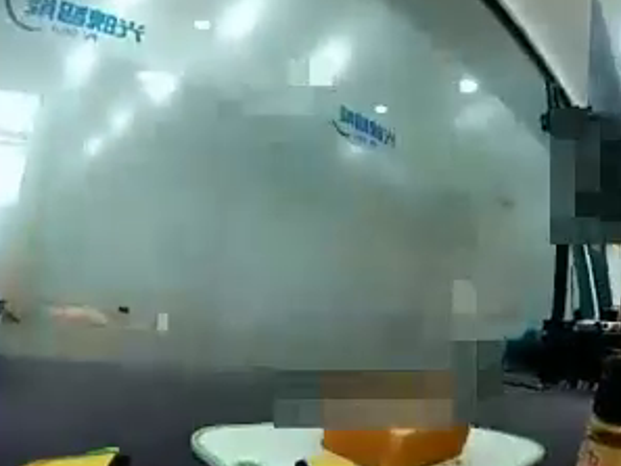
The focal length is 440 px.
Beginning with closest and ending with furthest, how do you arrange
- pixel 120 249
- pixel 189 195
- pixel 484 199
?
pixel 120 249 < pixel 189 195 < pixel 484 199

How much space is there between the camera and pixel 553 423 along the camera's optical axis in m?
0.456

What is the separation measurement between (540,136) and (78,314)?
7.286 feet

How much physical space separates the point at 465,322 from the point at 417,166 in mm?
532

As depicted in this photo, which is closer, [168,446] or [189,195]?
[168,446]

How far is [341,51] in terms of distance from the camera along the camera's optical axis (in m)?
1.006

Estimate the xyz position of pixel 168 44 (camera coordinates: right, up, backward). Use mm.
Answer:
(-230, 335, -697)

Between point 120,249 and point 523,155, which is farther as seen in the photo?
point 523,155

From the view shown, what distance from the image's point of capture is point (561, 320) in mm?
940

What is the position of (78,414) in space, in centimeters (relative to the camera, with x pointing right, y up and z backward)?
(-19.3, -15.7, -31.7)

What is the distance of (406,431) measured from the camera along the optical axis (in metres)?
0.279

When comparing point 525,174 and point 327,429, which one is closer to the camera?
point 327,429

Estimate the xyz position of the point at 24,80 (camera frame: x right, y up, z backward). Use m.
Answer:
(-0.407, 0.242, -0.529)

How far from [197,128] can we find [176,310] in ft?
1.025

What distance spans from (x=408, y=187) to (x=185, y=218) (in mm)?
645

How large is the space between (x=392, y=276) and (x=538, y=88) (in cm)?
180.4

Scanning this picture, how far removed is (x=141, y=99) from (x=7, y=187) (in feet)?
0.851

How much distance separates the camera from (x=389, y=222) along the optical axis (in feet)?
3.545

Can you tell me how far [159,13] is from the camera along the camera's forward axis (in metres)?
0.687

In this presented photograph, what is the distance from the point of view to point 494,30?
5.890ft

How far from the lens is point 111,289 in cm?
61.8

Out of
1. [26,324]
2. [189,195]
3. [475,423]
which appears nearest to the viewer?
[475,423]

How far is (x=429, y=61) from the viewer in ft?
4.248
